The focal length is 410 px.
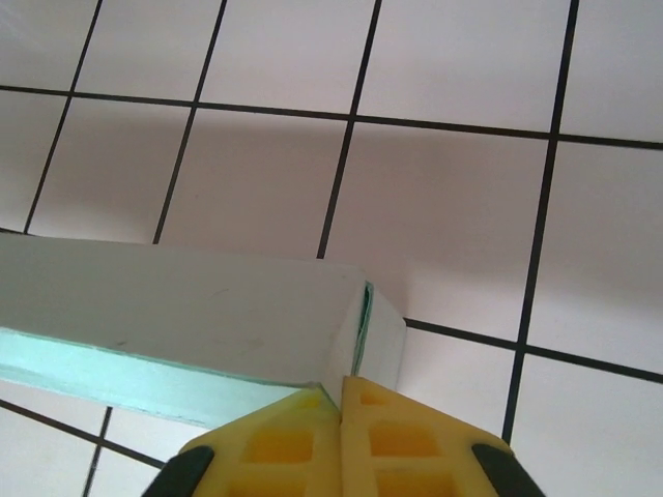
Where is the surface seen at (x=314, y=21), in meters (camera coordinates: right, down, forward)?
(-0.010, -0.136, 0.238)

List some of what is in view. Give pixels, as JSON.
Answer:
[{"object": "box", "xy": [207, 310]}]

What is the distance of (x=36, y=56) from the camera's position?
29.0 centimetres

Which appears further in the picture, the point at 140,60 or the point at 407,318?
the point at 140,60

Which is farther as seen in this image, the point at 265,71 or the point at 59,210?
the point at 59,210

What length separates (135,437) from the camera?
0.714ft

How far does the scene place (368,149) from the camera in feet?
0.70

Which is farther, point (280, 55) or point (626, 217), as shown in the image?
point (280, 55)

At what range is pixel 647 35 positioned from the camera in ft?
0.62

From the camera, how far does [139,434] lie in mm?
217

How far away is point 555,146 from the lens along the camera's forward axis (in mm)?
192

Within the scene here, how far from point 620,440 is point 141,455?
0.23 m

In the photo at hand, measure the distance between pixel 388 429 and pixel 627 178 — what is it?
177 millimetres

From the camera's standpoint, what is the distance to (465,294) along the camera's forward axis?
0.19 m

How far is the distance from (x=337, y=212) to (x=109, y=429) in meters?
0.17

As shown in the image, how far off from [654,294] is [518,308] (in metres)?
0.05

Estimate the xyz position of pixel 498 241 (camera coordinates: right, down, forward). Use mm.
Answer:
(78, -5, 190)

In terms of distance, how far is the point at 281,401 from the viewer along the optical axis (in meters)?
0.08
